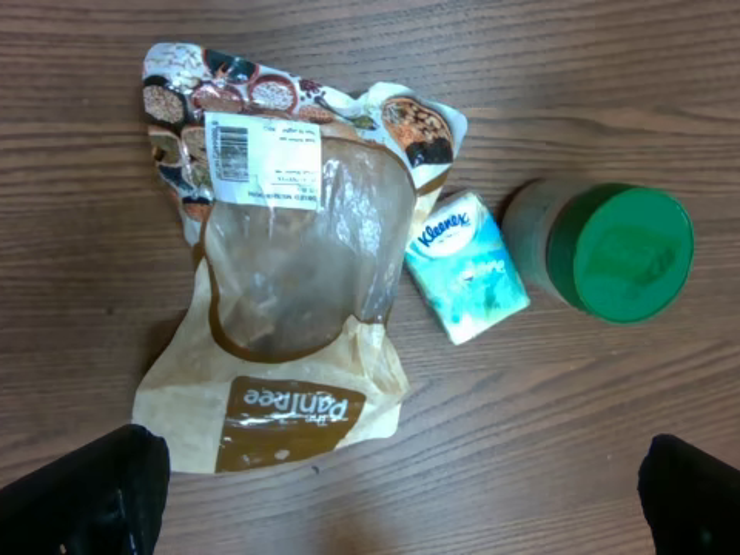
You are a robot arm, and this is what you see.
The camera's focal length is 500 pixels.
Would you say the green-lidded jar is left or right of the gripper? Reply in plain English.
Right.
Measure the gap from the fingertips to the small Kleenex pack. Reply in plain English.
Around 187 mm, I'd say.
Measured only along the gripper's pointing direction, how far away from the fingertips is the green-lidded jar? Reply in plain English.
That'd be 143 mm.
